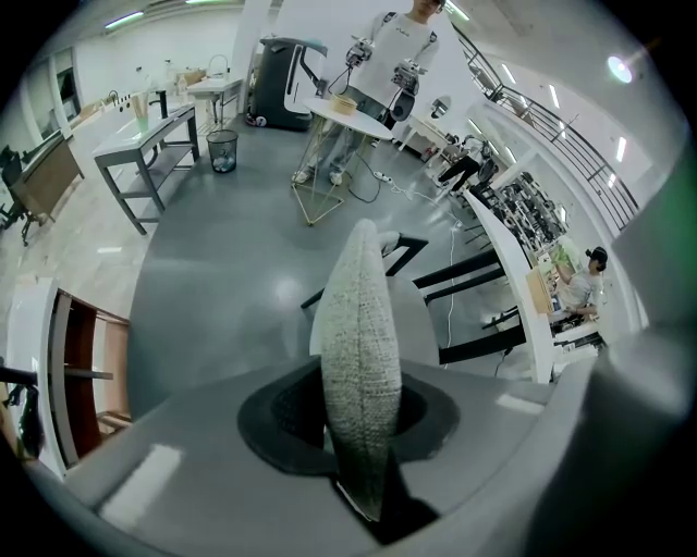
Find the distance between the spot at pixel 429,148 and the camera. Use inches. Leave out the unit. 121.5
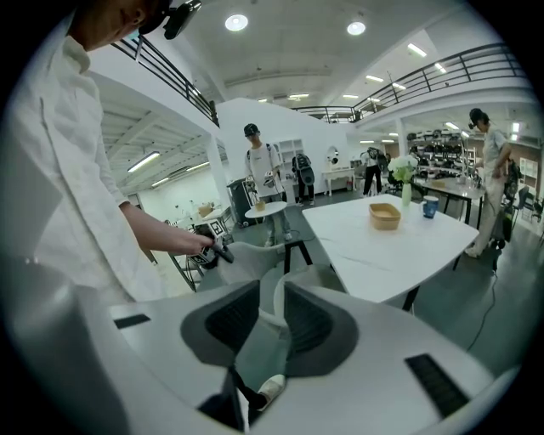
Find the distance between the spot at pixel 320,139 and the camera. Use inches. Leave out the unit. 143.2
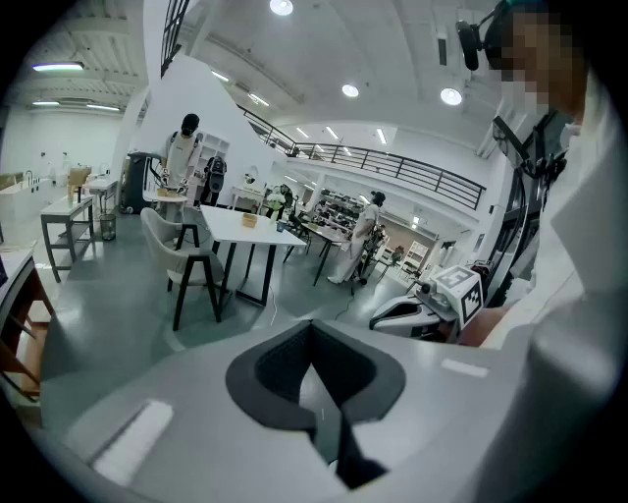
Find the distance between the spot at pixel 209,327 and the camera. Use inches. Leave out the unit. 36.3
